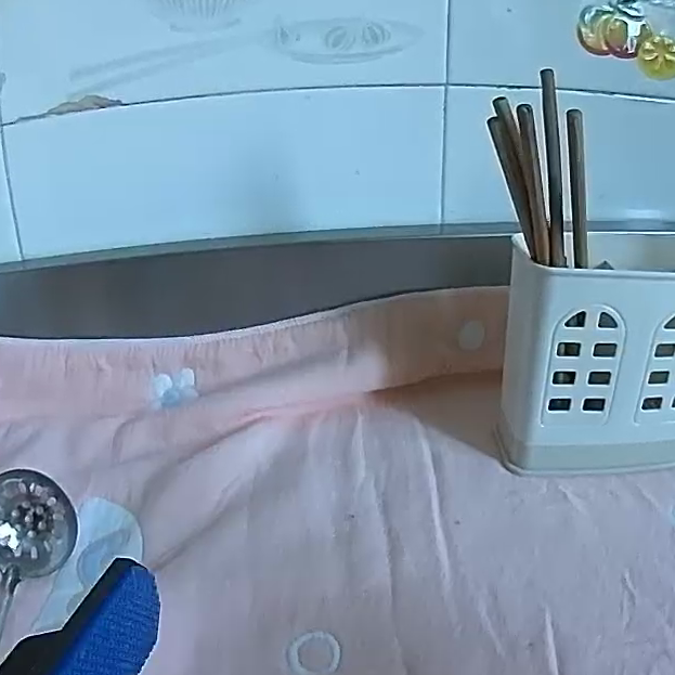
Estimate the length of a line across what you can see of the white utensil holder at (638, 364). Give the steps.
True size: about 15.6 cm
Edge pixels: (643, 233), (643, 469)
Size in the image = 469 - 233 = 236 px
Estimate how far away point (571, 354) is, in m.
0.383
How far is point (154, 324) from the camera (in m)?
0.465
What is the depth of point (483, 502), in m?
0.399
